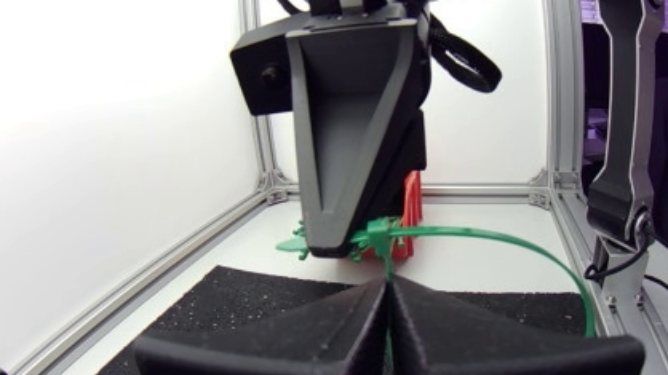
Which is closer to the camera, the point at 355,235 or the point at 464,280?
the point at 355,235

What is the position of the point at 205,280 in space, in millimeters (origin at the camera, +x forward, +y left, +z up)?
(580, 223, -156)

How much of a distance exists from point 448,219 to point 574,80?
40.2 centimetres

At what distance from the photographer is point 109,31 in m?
0.500

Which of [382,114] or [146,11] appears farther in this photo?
[146,11]

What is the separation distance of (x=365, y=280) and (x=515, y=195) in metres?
0.430

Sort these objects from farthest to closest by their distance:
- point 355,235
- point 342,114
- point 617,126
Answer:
point 617,126 > point 342,114 > point 355,235

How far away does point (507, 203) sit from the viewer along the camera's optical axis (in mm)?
744

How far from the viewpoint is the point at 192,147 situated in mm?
733

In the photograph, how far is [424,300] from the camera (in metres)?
0.076

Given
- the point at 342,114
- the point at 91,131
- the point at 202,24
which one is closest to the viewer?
the point at 342,114

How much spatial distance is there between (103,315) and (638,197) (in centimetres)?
74.6

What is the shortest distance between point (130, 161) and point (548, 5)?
0.863 meters

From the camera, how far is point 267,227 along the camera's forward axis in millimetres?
801

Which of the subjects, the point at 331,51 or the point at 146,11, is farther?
the point at 146,11

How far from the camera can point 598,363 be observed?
0.032 m

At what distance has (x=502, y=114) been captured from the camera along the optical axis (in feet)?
2.375

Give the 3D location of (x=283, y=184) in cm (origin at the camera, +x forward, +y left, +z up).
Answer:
(95.6, 13.4, 0.8)

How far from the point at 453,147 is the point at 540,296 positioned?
0.451 m

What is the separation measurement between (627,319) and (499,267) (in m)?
0.238

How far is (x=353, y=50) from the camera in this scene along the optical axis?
0.413ft

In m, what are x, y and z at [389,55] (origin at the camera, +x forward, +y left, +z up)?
(0.124, -0.019, 0.048)

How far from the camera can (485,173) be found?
0.782m
